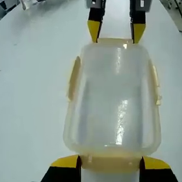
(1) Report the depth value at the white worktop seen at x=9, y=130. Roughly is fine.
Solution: 23 cm
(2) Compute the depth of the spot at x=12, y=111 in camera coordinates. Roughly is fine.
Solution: 25 cm
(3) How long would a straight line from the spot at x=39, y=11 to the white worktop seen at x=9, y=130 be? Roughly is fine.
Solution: 61 cm
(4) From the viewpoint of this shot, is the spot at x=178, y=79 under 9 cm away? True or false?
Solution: false
